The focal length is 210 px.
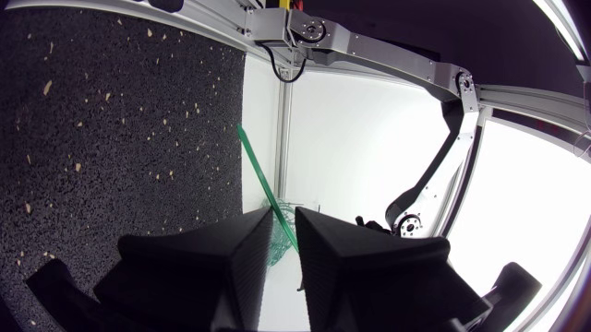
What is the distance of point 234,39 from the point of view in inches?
9.98

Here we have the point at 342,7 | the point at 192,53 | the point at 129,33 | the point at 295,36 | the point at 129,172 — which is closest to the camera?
the point at 129,33

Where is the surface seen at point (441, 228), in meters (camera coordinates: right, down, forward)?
(0.691, 0.325, 0.708)

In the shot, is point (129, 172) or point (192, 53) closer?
point (129, 172)

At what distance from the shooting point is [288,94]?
71.4 cm

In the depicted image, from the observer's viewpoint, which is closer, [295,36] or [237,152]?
[295,36]

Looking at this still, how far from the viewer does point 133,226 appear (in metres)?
0.15

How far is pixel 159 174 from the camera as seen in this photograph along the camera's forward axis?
18.8cm

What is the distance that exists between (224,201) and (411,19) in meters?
2.76

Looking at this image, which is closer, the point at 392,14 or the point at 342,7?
the point at 392,14

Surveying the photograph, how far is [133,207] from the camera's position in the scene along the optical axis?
151 millimetres

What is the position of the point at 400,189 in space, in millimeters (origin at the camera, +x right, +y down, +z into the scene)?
(460, 138, 758)

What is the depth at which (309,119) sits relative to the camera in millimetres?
755

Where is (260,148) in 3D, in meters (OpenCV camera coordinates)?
(-0.072, -0.018, 0.577)

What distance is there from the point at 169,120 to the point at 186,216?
125mm

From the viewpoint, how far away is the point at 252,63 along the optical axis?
16.81 inches

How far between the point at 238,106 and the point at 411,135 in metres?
0.65

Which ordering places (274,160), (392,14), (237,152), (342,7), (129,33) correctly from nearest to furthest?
1. (129,33)
2. (237,152)
3. (274,160)
4. (392,14)
5. (342,7)

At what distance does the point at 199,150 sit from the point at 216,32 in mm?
156

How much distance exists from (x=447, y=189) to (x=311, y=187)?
1.997ft

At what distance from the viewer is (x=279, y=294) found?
0.62 m

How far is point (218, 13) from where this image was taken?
0.20 m

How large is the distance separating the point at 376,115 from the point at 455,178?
45.7 cm
